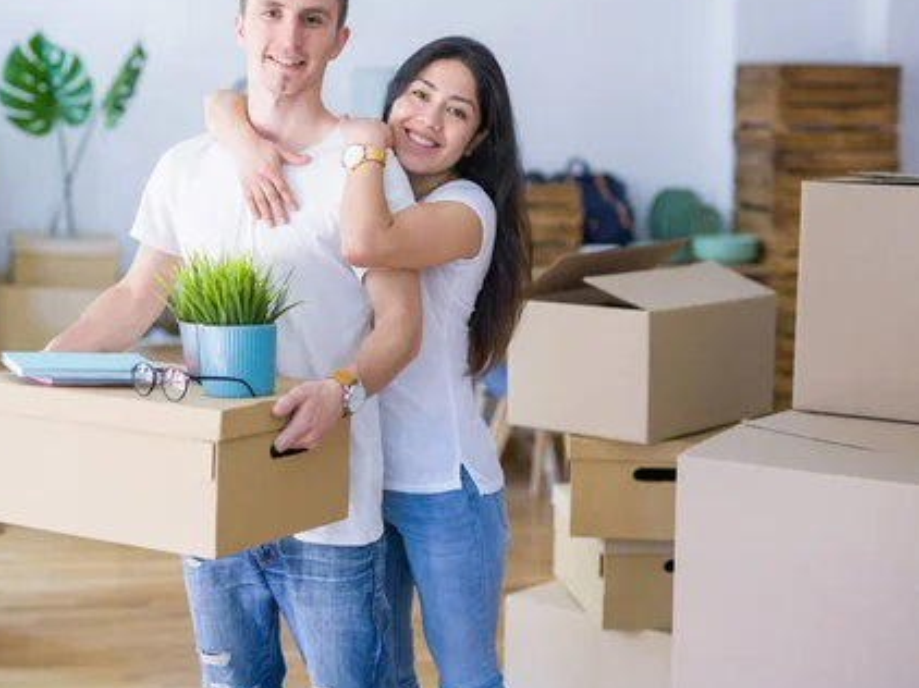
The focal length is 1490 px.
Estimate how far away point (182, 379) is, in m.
1.606
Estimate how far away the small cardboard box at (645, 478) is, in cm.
269.1
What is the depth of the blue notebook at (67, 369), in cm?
163.3
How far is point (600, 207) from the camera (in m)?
6.047
